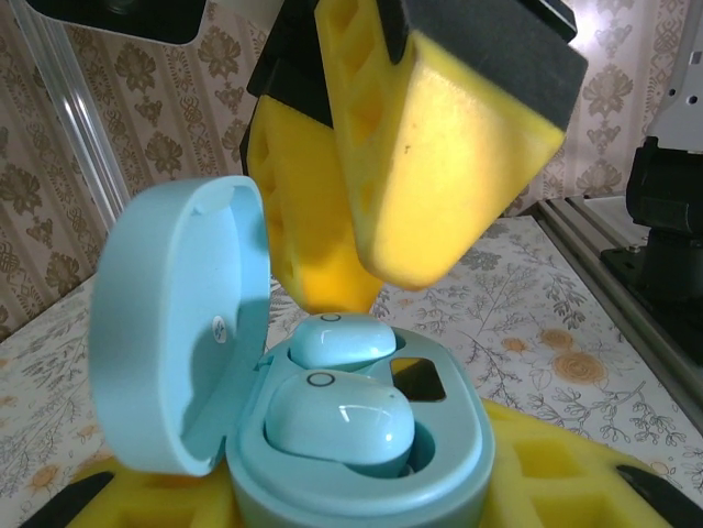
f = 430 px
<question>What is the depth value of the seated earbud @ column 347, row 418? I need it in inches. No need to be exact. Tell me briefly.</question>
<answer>Approximately 2 inches.</answer>
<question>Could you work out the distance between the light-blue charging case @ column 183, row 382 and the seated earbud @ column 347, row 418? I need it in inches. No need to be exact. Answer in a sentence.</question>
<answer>I'd say 1 inch.</answer>
